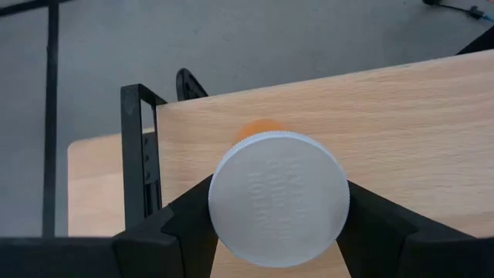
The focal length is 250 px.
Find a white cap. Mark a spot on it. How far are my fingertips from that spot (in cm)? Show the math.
Where the fingertips would meet: pixel (272, 185), depth: about 11.0 cm
White cap: pixel (280, 192), depth: about 7.9 cm
Forward = object depth - fingertip depth = 7.9 - 11.0 = -3.1 cm
Right of the fingertips: about 0.0 cm
Down from the fingertips: about -0.3 cm
Distance = sqrt(forward^2 + right^2 + down^2) = sqrt((-3.1)^2 + 0.0^2 + (-0.3)^2) = 3.1 cm
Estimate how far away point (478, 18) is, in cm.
109.4
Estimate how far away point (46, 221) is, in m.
1.264
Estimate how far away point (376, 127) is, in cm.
13.5
